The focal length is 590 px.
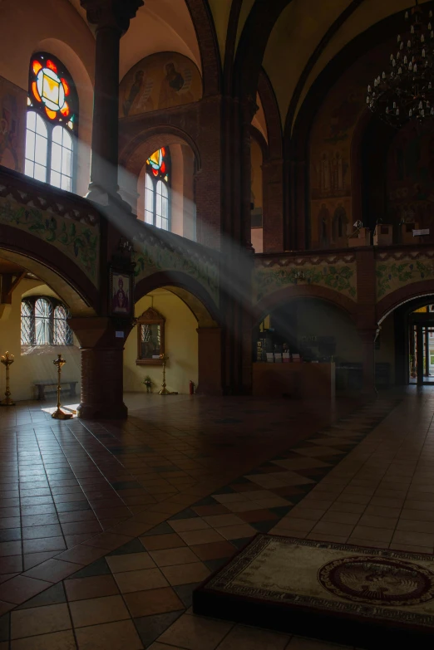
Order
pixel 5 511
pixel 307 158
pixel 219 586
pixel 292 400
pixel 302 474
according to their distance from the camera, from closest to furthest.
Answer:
pixel 219 586 < pixel 5 511 < pixel 302 474 < pixel 292 400 < pixel 307 158

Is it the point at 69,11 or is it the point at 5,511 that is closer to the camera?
the point at 5,511

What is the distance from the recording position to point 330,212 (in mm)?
21609

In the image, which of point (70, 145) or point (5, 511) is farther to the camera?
point (70, 145)

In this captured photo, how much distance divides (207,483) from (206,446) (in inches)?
83.9

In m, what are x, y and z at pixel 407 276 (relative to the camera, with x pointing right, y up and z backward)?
(5.07, 1.30, -15.62)

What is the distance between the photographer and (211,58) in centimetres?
1575

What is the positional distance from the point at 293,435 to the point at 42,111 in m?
11.1

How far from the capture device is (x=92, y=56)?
1653 centimetres

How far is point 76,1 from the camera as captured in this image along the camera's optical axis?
51.1 ft

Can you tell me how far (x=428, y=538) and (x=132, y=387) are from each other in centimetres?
1420

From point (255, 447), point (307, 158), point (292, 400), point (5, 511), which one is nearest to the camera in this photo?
point (5, 511)

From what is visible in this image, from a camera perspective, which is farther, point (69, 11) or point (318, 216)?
point (318, 216)

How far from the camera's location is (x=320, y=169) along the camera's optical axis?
71.2 ft

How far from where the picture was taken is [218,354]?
52.3 ft

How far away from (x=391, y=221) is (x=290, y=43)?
7.11 meters

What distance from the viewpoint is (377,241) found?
16.3m

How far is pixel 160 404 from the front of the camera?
1366cm

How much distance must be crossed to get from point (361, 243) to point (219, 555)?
13.8 meters

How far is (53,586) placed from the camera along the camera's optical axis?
336 cm

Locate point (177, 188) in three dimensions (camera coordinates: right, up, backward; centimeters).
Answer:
(-142, 495, -2120)

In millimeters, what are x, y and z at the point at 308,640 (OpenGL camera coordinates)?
(431, -1495, -2781)

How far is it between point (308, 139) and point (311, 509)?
18.7 m
